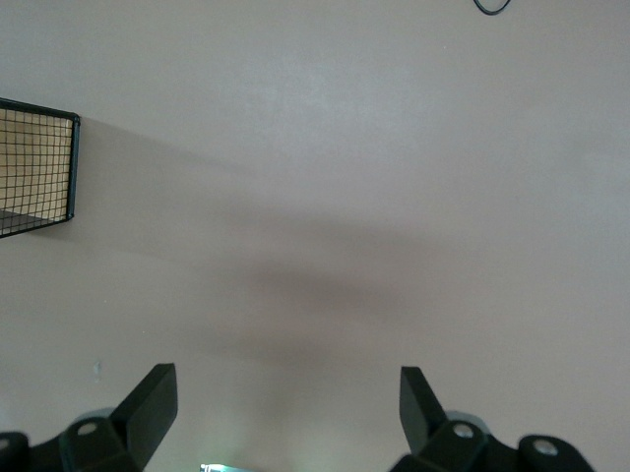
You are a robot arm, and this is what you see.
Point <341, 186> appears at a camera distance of 0.565 meters.
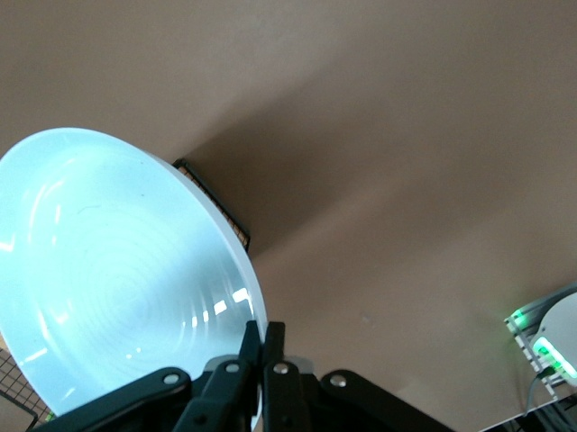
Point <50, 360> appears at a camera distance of 0.199 meters.
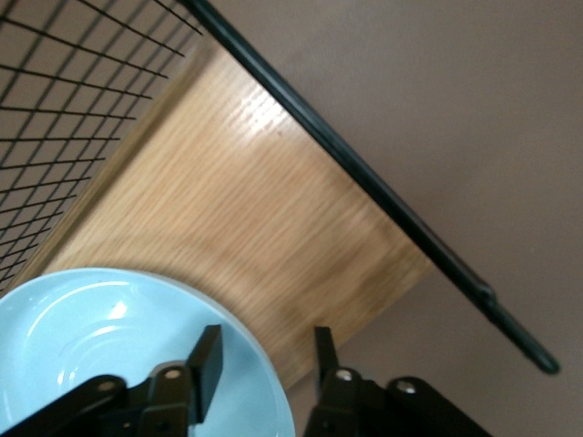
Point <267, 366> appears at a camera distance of 0.170 meters.
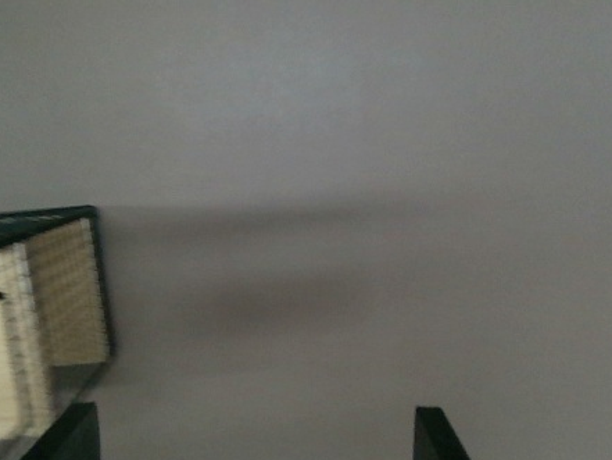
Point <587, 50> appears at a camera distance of 0.536 meters.
